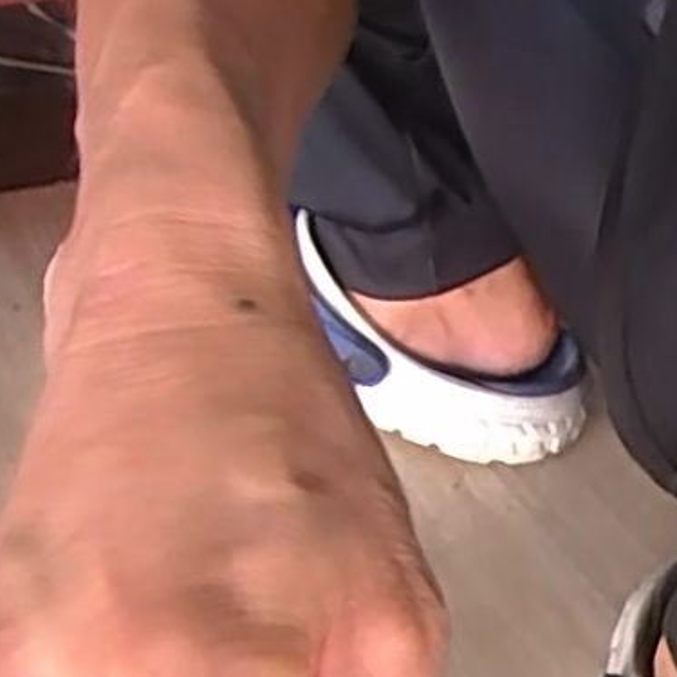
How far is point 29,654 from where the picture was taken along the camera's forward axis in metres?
0.17

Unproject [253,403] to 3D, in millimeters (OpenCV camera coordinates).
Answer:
(-14, 11, 194)

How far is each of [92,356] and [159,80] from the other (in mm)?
69

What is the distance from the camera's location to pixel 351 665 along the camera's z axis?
187 millimetres

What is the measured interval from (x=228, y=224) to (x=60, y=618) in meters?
0.08

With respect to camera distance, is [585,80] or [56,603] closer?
[56,603]

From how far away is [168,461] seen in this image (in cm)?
18.5

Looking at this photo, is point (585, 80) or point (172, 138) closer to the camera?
point (172, 138)

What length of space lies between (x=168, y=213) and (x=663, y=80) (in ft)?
0.30

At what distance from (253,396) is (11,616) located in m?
0.05

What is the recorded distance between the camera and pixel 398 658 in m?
0.19

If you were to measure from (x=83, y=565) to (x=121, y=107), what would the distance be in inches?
4.43

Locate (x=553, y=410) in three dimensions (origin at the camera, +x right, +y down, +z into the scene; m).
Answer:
(0.102, 0.035, 0.573)

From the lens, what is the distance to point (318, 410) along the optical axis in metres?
0.20

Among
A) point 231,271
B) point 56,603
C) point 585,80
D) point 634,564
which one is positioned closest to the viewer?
point 56,603

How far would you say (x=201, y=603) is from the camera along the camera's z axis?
167mm

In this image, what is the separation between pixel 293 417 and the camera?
0.639ft

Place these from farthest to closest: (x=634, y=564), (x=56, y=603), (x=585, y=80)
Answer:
(x=634, y=564) → (x=585, y=80) → (x=56, y=603)

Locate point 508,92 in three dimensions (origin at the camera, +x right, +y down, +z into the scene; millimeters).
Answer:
(61, -89, 435)

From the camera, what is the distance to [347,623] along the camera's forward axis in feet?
0.61

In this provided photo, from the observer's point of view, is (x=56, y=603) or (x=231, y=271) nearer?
(x=56, y=603)

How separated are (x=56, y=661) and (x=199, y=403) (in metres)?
0.05

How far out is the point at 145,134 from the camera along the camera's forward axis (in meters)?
0.24
